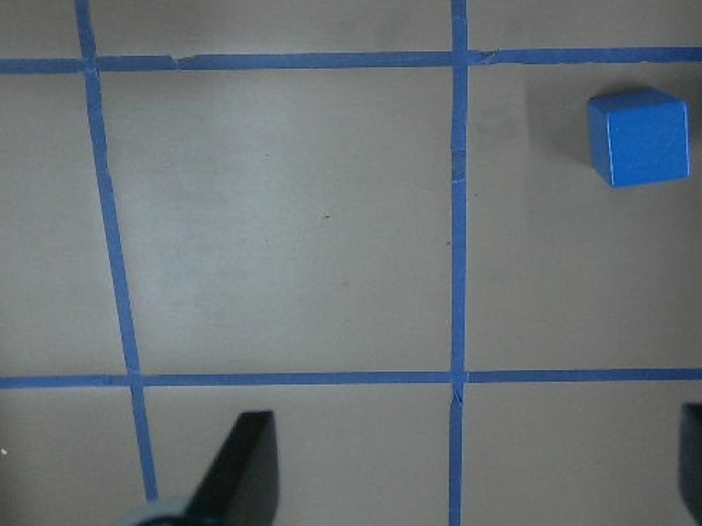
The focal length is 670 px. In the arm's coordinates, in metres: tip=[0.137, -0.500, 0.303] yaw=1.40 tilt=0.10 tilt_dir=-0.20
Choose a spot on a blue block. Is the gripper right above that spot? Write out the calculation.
Blue block: pixel (639, 129)
Going straight down, the gripper lands at: (443, 174)
Offset right in the image: about 0.118 m
Offset up in the image: about 0.035 m
Image right, in the arm's axes = (cos(yaw), sin(yaw)) = (cos(1.40), sin(1.40)) = (0.170, 0.985)
Image up, in the arm's axes = (-sin(yaw), cos(yaw)) = (-0.985, 0.170)
Move = offset right * image right + offset up * image up = 0.118 * (0.170, 0.985) + 0.035 * (-0.985, 0.170) = (-0.014, 0.122) m
Goal = tip + move = (0.137, -0.500) + (-0.014, 0.122) = (0.123, -0.378) m
Distance to move = sqrt((-0.014)^2 + 0.122^2) = 0.123 m
Lined up (within 0.02 m)? 0.123 >= 0.02, so no
